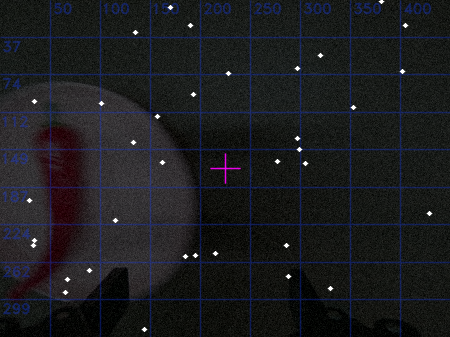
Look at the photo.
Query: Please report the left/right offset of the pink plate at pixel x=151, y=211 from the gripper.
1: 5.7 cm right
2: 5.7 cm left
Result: 2
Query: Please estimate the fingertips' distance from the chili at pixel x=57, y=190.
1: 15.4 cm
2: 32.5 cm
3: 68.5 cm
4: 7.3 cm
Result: 1
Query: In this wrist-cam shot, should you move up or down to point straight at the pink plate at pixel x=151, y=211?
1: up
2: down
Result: 1
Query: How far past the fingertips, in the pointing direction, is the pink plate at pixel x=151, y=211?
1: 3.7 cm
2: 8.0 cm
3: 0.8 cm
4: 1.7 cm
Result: 2
